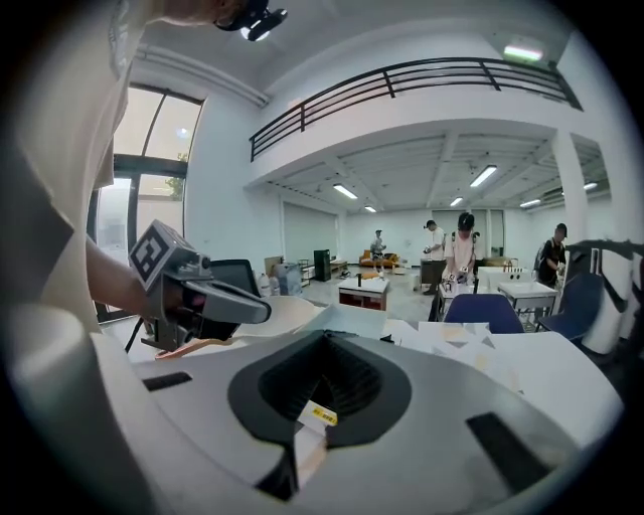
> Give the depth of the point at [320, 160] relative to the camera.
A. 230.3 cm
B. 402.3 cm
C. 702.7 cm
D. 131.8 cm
A.
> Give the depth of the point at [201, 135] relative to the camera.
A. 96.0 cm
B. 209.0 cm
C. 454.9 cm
B.
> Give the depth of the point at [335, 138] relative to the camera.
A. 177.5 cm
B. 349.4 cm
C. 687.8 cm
A.
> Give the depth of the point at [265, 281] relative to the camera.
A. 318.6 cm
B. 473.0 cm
A.
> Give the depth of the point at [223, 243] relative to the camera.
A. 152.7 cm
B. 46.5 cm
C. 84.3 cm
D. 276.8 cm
D.
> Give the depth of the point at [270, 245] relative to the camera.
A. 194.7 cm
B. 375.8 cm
B.
